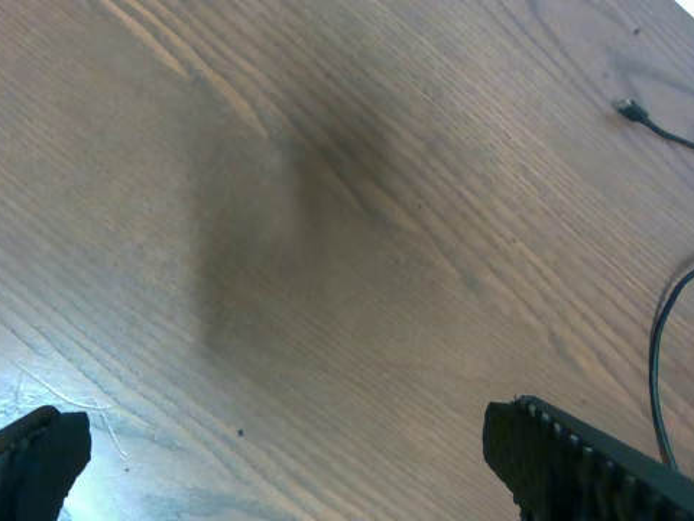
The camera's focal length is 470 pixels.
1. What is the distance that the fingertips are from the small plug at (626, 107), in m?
0.428 metres, roughly.
